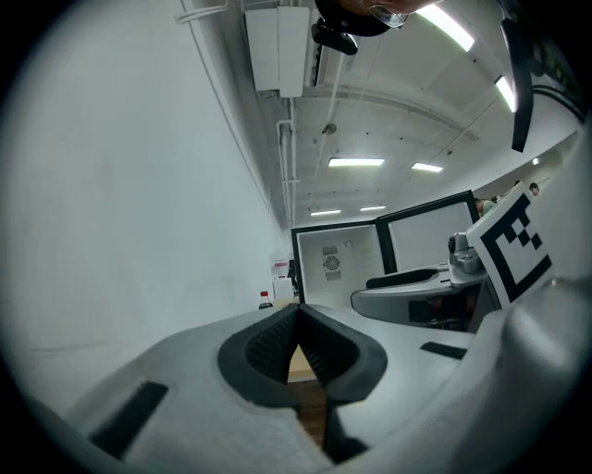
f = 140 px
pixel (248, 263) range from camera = 1079 mm
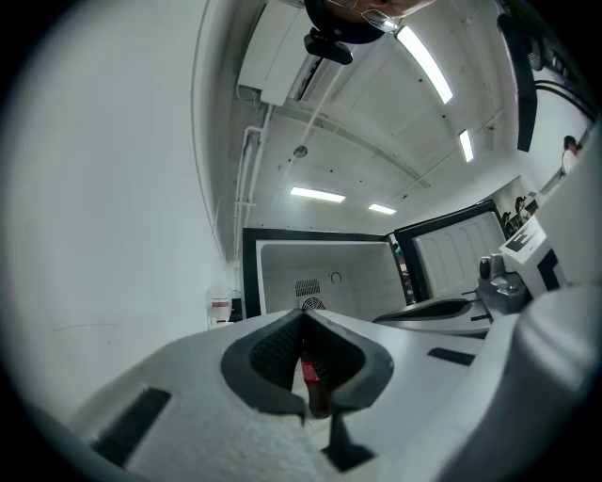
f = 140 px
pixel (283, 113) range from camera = 1358 mm
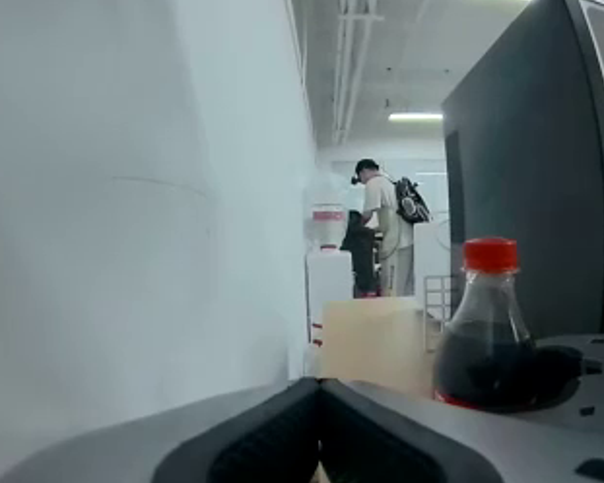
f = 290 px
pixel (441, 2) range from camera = 1849 mm
